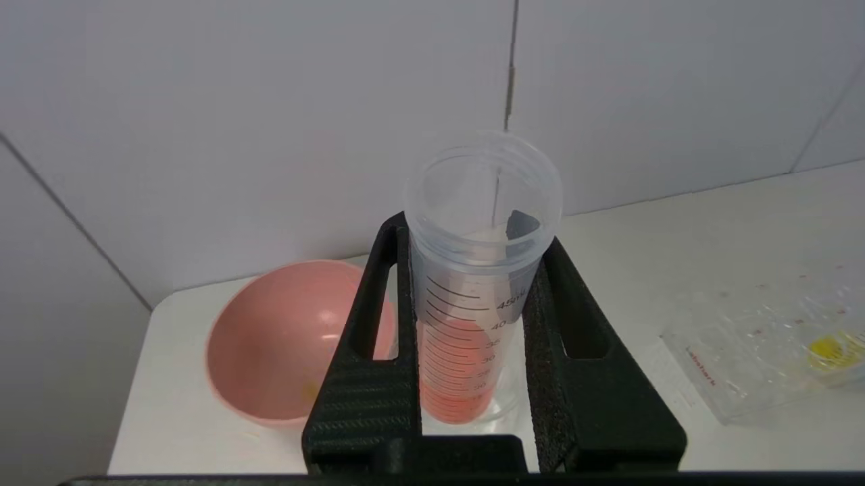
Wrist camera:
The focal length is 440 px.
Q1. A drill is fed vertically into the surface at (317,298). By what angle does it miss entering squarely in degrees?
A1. 52

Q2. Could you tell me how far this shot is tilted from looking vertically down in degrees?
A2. 43

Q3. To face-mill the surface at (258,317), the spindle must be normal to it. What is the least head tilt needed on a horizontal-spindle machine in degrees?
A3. 21

